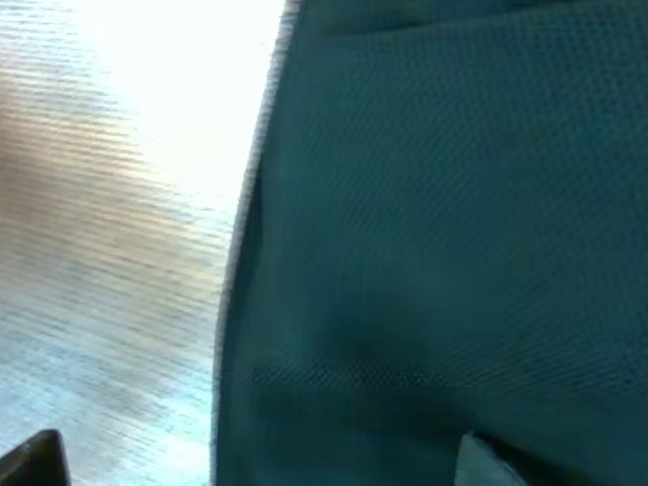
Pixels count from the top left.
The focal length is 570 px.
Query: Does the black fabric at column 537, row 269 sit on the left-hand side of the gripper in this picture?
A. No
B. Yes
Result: A
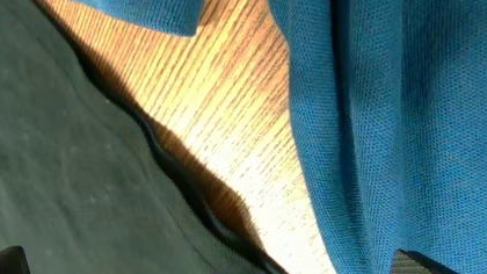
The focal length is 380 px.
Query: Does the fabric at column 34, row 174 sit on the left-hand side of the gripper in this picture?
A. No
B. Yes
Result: B
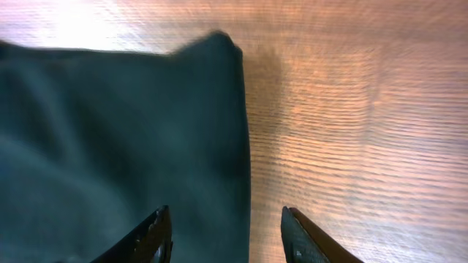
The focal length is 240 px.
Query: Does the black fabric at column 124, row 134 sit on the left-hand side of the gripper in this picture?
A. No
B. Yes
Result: B
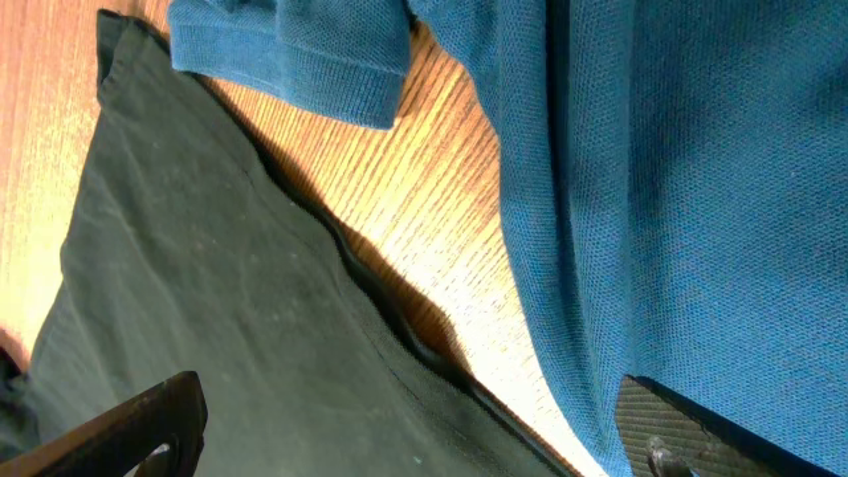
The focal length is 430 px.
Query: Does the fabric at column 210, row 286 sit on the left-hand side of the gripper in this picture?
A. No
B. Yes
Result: B
